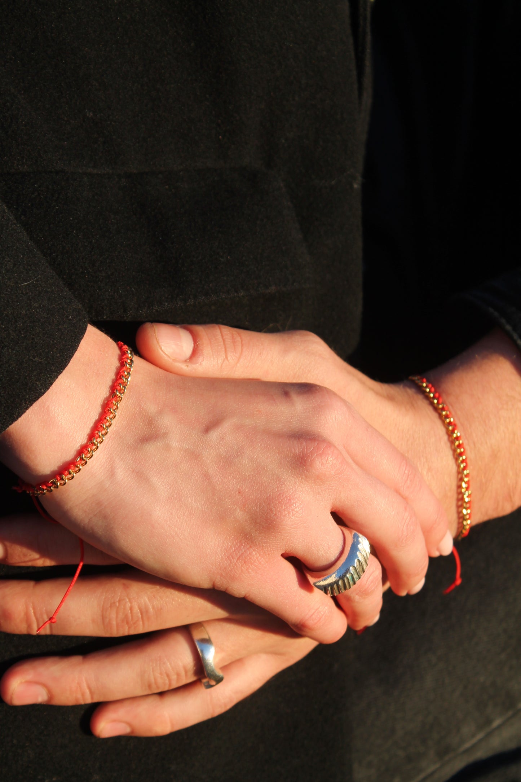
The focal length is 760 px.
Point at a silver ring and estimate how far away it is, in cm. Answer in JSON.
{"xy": [205, 654], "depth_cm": 27.3}
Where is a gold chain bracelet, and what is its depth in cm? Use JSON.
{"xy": [457, 454], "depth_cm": 30.1}
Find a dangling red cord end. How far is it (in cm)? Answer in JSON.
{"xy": [76, 573], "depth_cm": 25.0}
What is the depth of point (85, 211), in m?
0.248
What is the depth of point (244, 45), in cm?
27.2
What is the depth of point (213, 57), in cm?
27.0
